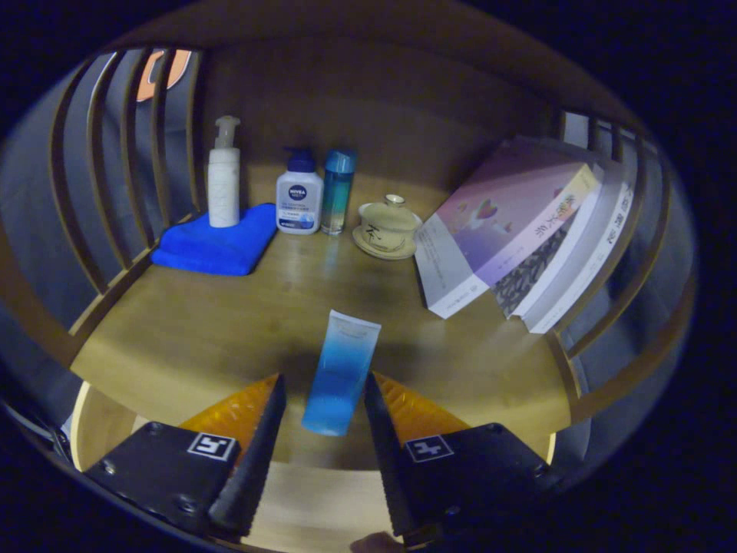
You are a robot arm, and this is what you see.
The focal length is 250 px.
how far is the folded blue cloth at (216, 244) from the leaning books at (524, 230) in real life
Around 311 millimeters.
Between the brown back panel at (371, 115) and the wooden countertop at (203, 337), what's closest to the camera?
The wooden countertop is in front.
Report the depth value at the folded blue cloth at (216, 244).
It's about 240 millimeters away.
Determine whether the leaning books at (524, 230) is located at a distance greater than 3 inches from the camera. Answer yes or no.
yes
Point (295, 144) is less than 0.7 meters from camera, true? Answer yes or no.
yes
